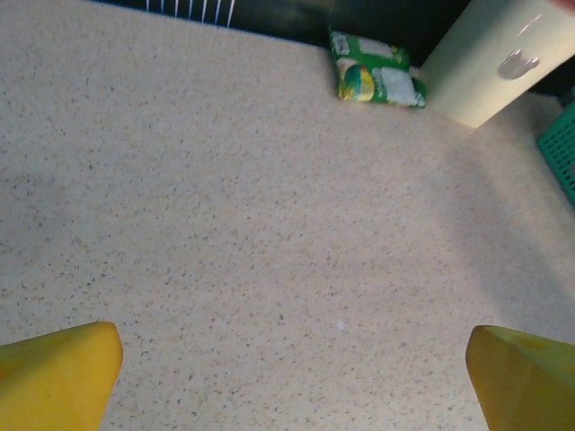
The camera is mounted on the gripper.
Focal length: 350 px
- depth at point (x=108, y=25) (inches): 16.6
- line length point (x=233, y=401) to point (x=358, y=244) (inches): 8.2
- point (x=276, y=409) distance from point (x=108, y=25) (inches): 18.4
- measured depth of point (x=233, y=401) (inches): 11.3
- measured depth of point (x=298, y=379) (inches): 12.3
- estimated depth of point (x=358, y=244) (inches): 15.8
- point (x=278, y=86) camera depth (inches): 18.7
